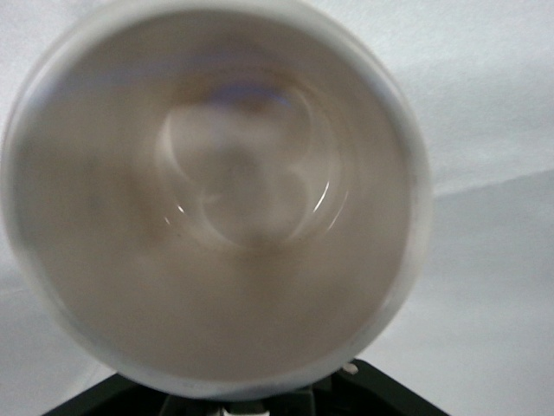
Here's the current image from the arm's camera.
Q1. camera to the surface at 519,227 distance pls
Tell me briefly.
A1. Looks like 8.7 inches.

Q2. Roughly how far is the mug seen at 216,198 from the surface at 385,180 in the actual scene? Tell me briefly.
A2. 3.1 inches

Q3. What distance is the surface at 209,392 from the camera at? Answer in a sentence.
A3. I'd say 3.2 inches.

